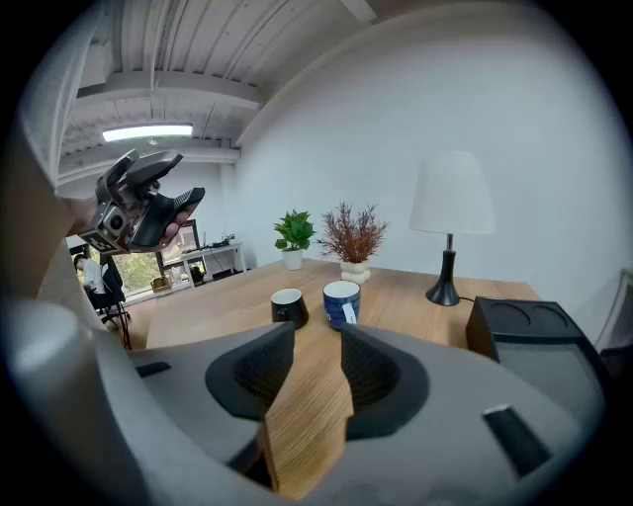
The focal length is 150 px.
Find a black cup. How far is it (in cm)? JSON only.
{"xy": [287, 305], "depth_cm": 30.4}
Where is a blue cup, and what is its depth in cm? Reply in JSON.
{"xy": [341, 301], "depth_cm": 26.6}
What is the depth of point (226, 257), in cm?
303.8
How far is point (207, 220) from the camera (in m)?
2.705
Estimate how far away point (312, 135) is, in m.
1.218
